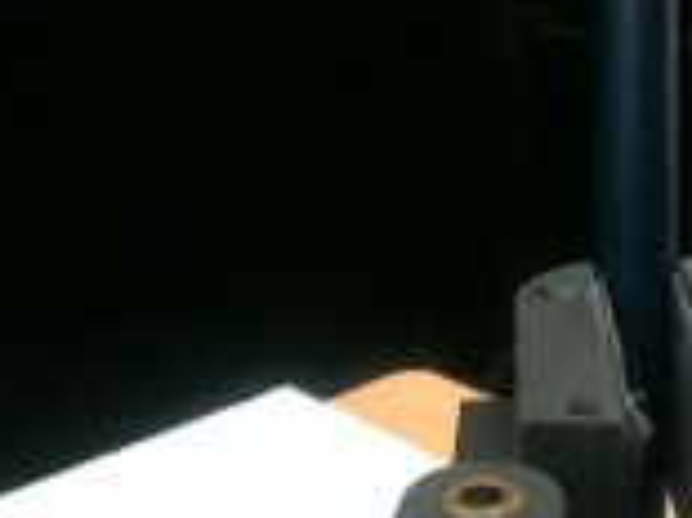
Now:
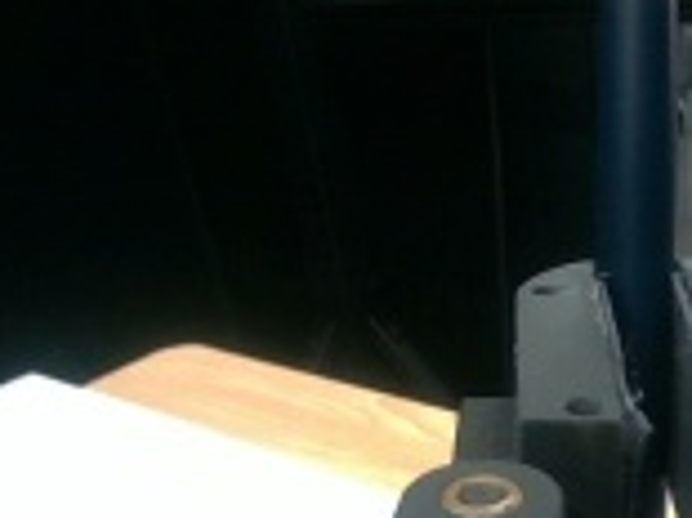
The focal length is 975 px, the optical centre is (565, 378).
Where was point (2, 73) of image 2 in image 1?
[255, 84]
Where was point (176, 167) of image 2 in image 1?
[393, 179]
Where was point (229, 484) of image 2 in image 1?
out of view
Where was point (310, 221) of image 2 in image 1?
[510, 240]
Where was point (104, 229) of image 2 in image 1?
[324, 233]
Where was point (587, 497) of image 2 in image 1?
on the gripper
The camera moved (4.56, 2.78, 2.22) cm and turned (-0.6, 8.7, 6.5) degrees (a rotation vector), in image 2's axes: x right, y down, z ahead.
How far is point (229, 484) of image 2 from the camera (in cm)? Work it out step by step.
Match in image 1: out of view, so can't triangulate
Depth ≈ 47.1 cm
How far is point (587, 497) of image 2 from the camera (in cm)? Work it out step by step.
Match in image 1: it moves with the camera, so can't triangulate
Depth ≈ 8.3 cm
